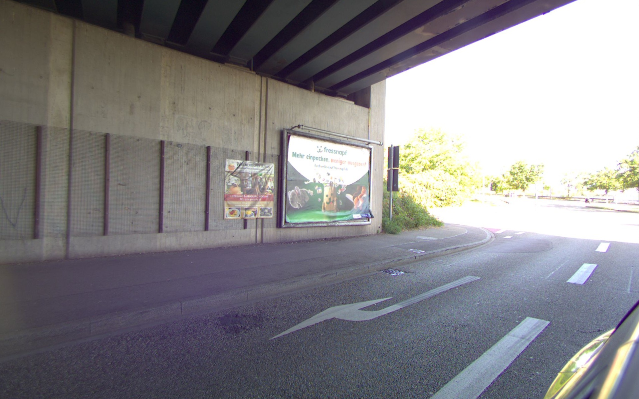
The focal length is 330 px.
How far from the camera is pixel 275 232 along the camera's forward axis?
9.38 metres

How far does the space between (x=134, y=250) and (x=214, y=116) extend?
11.6ft

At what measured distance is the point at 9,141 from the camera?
18.9ft

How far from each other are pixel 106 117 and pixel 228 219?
134 inches

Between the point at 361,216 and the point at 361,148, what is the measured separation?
88.8 inches

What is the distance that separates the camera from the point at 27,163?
19.5 ft

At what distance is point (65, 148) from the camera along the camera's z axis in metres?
6.32

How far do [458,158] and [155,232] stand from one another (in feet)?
196

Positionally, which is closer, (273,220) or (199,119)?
(199,119)

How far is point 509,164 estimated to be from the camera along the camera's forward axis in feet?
198

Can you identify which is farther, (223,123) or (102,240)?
(223,123)

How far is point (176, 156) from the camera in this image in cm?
762

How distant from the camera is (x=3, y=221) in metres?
5.75

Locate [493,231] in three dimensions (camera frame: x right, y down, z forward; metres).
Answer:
(8.77, 1.71, 16.30)

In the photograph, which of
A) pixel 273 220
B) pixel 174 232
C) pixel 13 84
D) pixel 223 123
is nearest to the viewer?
pixel 13 84

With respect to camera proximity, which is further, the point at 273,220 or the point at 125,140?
the point at 273,220

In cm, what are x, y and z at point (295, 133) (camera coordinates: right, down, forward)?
(-57, -176, 964)

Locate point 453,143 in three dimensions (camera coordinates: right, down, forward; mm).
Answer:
(25182, -9258, 60408)

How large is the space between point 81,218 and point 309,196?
18.6ft

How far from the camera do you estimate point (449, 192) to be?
161 feet

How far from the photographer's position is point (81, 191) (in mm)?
6456

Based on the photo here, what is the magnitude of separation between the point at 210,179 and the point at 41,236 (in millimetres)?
3377

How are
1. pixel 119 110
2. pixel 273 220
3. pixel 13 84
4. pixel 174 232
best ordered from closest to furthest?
pixel 13 84 < pixel 119 110 < pixel 174 232 < pixel 273 220
